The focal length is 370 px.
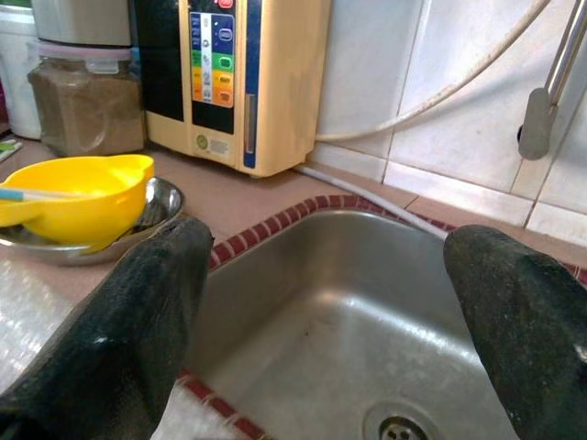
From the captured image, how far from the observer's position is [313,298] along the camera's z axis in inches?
19.56

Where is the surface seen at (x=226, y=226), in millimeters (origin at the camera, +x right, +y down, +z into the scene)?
(-68, 13, 385)

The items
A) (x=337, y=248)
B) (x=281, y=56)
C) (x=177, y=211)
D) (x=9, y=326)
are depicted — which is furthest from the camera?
(x=337, y=248)

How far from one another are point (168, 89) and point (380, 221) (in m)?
0.327

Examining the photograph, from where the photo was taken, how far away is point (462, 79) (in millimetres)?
412

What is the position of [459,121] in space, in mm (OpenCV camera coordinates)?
(212, -117, 458)

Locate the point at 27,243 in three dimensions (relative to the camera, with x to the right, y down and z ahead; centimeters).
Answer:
(-20.3, 2.3, 28.0)

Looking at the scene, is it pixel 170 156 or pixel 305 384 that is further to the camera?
pixel 170 156

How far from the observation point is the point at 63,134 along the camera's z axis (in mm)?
468

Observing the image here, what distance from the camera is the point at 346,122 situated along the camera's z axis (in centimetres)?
54.1

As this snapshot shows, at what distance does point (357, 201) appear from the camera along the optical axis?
47.6cm

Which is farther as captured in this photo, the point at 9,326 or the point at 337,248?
the point at 337,248

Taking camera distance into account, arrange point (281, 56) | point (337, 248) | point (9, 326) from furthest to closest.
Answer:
point (337, 248) → point (281, 56) → point (9, 326)

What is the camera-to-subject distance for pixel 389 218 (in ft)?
1.493

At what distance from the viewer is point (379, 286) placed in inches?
19.12

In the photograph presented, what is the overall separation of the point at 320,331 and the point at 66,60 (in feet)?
1.515

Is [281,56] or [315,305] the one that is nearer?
[281,56]

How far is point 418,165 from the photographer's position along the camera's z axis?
502 millimetres

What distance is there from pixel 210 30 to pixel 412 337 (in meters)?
0.449

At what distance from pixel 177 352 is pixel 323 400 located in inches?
14.44

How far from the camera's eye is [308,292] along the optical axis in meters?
0.493

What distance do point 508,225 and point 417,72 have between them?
0.741 feet

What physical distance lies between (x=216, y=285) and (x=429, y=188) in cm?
32.2
